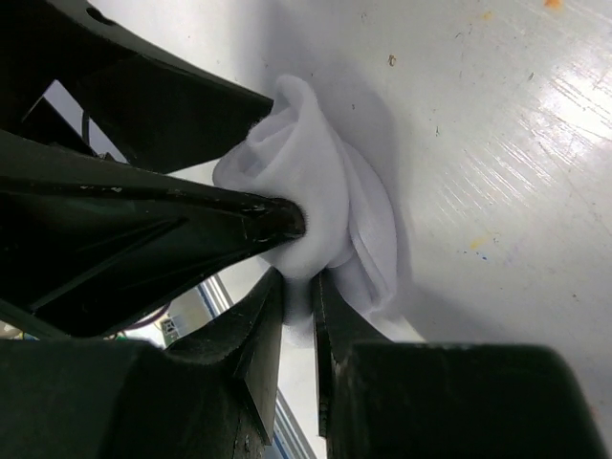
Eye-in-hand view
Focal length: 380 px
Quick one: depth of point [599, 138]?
Measured from the camera, point [599, 138] is 7.1 centimeters away.
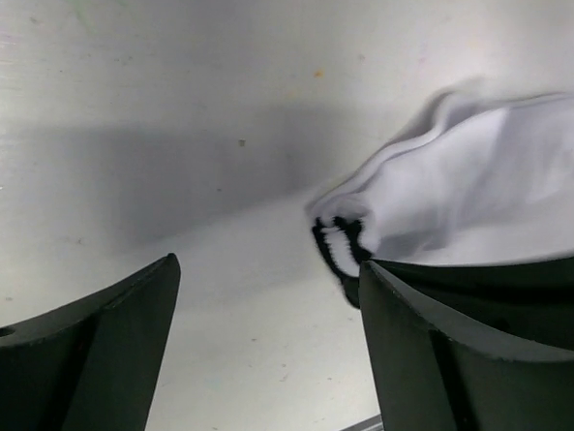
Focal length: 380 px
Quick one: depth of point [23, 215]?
Measured from the camera, point [23, 215] is 13.3 centimeters away.
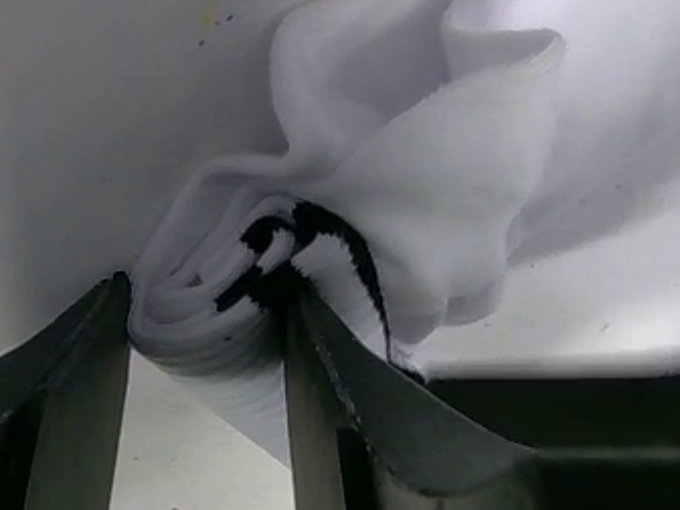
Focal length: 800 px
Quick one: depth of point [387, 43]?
Measured from the camera, point [387, 43] is 14.4 centimeters away.
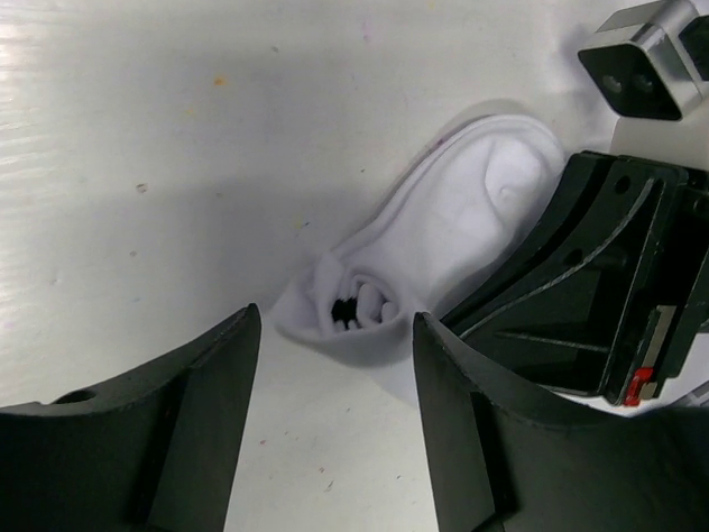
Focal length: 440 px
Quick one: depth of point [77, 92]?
Measured from the camera, point [77, 92] is 12.7 centimeters away.
